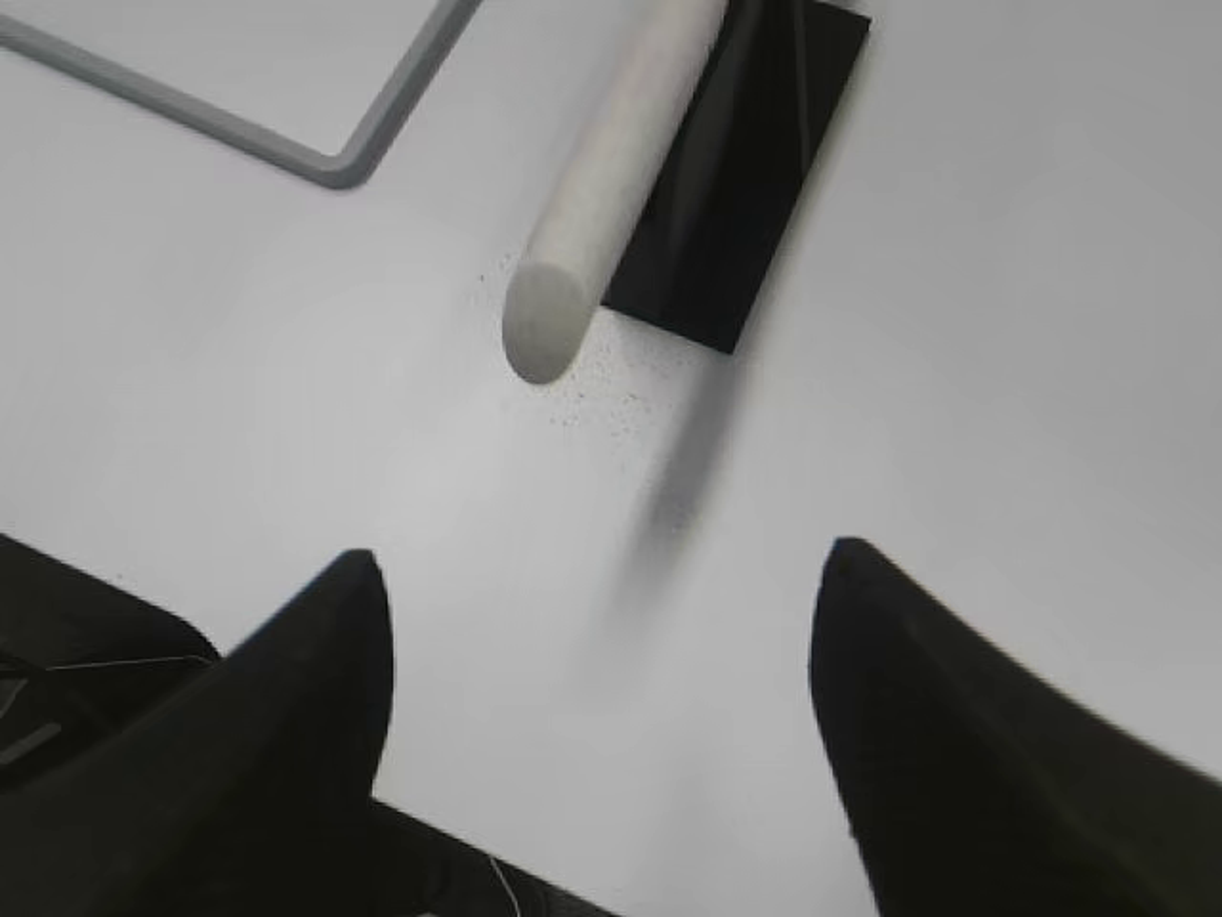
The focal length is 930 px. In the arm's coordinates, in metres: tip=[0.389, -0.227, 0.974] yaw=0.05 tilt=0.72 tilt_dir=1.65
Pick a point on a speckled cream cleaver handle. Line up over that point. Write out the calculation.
Speckled cream cleaver handle: pixel (579, 239)
Going straight down, the gripper lands at: (614, 673)
Offset right in the image: about -0.005 m
Offset up in the image: about 0.081 m
Image right, in the arm's axes = (cos(yaw), sin(yaw)) = (cos(0.05), sin(0.05)) = (0.999, 0.050)
Image up, in the arm's axes = (-sin(yaw), cos(yaw)) = (-0.050, 0.999)
Move = offset right * image right + offset up * image up = -0.005 * (0.999, 0.050) + 0.081 * (-0.050, 0.999) = (-0.009, 0.081) m
Target = tip + move = (0.389, -0.227) + (-0.009, 0.081) = (0.380, -0.146) m
Length of the move = sqrt((-0.009)^2 + 0.081^2) = 0.081 m
Lined up to begin with (within 0.02 m)? 0.081 >= 0.02, so no
